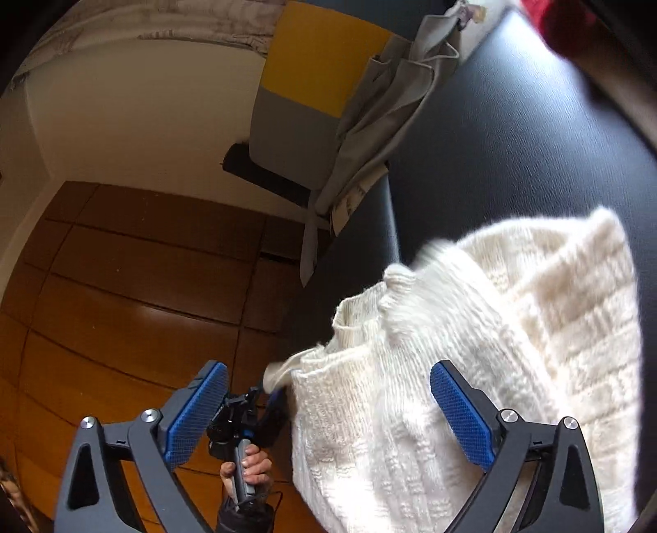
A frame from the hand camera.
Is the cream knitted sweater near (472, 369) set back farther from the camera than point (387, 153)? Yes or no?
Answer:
no
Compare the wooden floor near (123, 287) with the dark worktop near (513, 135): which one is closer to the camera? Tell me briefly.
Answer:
The dark worktop, I think.
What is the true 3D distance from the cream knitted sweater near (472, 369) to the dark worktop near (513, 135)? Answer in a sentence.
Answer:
That's roughly 7.0 inches.
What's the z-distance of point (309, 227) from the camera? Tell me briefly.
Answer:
Roughly 38.2 inches.
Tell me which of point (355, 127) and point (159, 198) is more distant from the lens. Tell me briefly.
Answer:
Point (159, 198).
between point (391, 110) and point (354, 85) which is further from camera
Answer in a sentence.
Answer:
That would be point (354, 85).
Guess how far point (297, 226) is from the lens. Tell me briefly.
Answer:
60.4 inches or so.
